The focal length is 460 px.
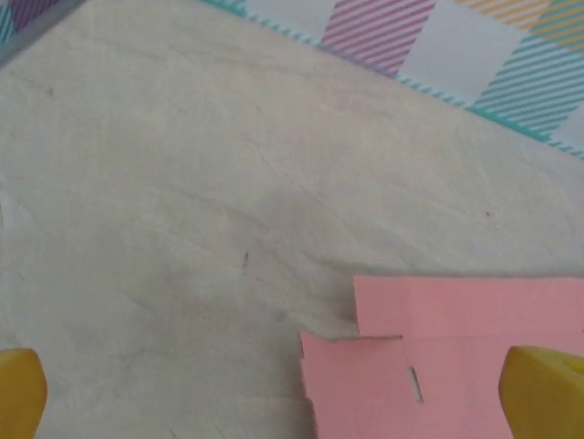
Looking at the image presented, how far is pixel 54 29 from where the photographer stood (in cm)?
36.4

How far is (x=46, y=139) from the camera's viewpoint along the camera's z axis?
300 mm

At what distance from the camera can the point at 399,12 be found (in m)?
0.428

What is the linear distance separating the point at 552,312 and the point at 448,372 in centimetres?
9.8

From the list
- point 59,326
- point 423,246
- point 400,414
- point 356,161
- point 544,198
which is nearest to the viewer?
point 59,326

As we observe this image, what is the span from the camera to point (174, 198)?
30.2 cm

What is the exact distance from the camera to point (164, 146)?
325mm

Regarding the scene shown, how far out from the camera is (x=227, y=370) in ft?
0.817

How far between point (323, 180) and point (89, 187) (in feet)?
0.550

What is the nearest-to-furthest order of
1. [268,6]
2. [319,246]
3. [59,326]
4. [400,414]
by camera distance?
1. [59,326]
2. [400,414]
3. [319,246]
4. [268,6]

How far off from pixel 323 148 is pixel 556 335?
0.696 feet

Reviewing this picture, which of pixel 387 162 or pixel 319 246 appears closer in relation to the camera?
pixel 319 246

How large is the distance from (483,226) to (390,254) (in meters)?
0.096

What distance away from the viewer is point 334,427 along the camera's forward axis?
0.244 m

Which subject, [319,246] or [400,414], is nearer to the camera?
[400,414]

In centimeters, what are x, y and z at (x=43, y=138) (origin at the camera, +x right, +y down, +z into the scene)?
(-17.1, -5.5, 29.9)

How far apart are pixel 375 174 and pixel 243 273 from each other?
0.484 feet

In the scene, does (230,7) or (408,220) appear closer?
(408,220)

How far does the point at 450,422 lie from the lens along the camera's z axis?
0.269 metres

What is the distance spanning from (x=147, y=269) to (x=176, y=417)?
0.085 meters

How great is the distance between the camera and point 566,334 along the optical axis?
322 mm

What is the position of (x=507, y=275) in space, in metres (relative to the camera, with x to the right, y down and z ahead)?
(0.160, 0.041, 0.348)

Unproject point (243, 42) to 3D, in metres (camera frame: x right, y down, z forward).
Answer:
(-0.046, -0.169, 0.424)
